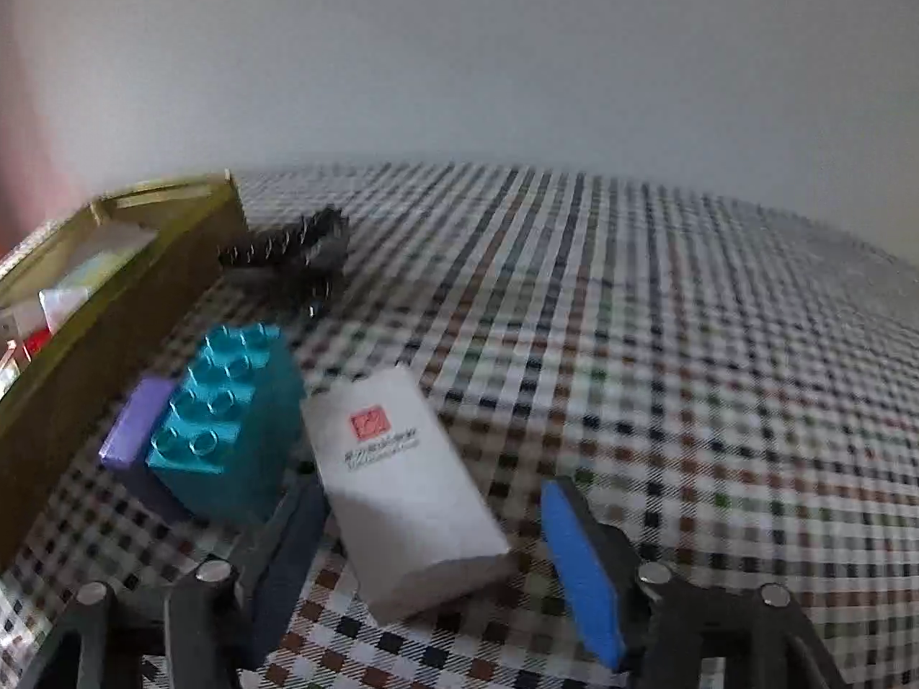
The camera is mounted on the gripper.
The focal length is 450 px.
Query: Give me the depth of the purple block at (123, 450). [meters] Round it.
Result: Maybe 0.12 meters.
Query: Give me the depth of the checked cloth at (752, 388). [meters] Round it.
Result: Maybe 0.16 meters.
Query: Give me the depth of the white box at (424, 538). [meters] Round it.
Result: Maybe 0.11 meters.
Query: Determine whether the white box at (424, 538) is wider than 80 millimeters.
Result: No.
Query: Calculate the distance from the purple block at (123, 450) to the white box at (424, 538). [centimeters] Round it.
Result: approx 10 centimeters
